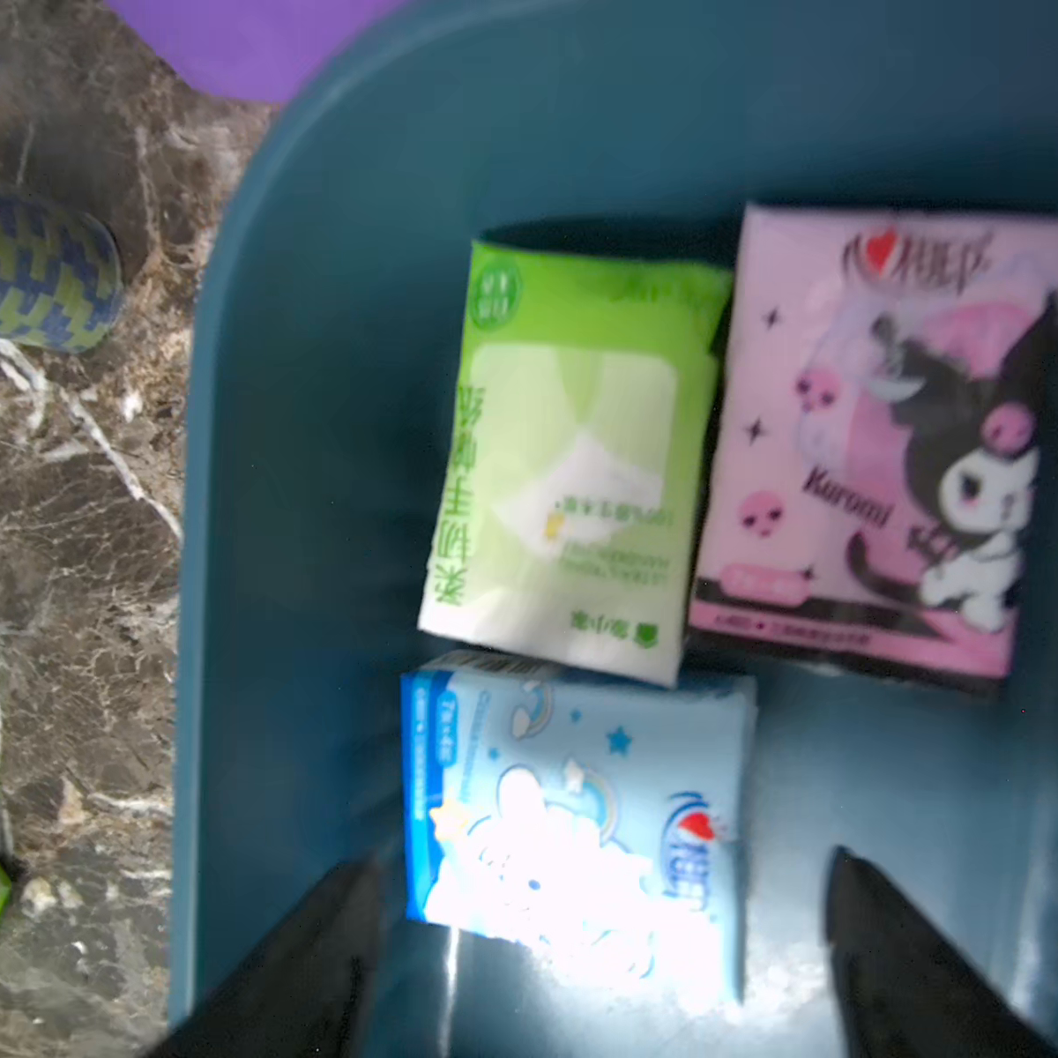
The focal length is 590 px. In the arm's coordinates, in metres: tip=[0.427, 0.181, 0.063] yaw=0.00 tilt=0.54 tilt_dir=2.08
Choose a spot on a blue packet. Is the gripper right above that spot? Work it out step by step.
Blue packet: at (583, 759)
Where the gripper would land: (626, 827)
Error right in the picture ≈ -0.008 m
Error up in the picture ≈ 0.012 m
Picture right, in the arm's axes = (cos(yaw), sin(yaw)) = (cos(0.00), sin(0.00)) = (1.000, 0.000)
Picture up, in the arm's axes = (-sin(yaw), cos(yaw)) = (0.000, 1.000)
Move = error right × picture right + error up × picture up = -0.008 × (1.000, 0.000) + 0.012 × (0.000, 1.000) = (-0.008, 0.012) m
Target = tip + move = (0.427, 0.181) + (-0.008, 0.012) = (0.419, 0.193) m
Distance to move = √((-0.008)² + 0.012²) = 0.014 m
Lined up (within 0.02 m)? 0.014 < 0.02, so yes
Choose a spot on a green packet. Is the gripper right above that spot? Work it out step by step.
Green packet: at (573, 458)
Where the gripper would land: (626, 827)
Error right in the picture ≈ -0.008 m
Error up in the picture ≈ 0.065 m
Picture right, in the arm's axes = (cos(yaw), sin(yaw)) = (cos(0.00), sin(0.00)) = (1.000, 0.000)
Picture up, in the arm's axes = (-sin(yaw), cos(yaw)) = (0.000, 1.000)
Move = error right × picture right + error up × picture up = -0.008 × (1.000, 0.000) + 0.065 × (0.000, 1.000) = (-0.008, 0.065) m
Target = tip + move = (0.427, 0.181) + (-0.008, 0.065) = (0.419, 0.246) m
Distance to move = √((-0.008)² + 0.065²) = 0.065 m
Lined up (within 0.02 m)? 0.065 ≥ 0.02, so no
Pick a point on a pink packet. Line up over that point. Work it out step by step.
Pink packet: at (874, 439)
Where the gripper would land: (626, 827)
Error right in the picture ≈ 0.042 m
Error up in the picture ≈ 0.066 m
Picture right, in the arm's axes = (cos(yaw), sin(yaw)) = (cos(0.00), sin(0.00)) = (1.000, 0.000)
Picture up, in the arm's axes = (-sin(yaw), cos(yaw)) = (0.000, 1.000)
Move = error right × picture right + error up × picture up = 0.042 × (1.000, 0.000) + 0.066 × (0.000, 1.000) = (0.042, 0.066) m
Target = tip + move = (0.427, 0.181) + (0.042, 0.066) = (0.469, 0.247) m
Distance to move = √(0.042² + 0.066²) = 0.078 m
Already lined up (within 0.02 m)? 0.078 ≥ 0.02, so no
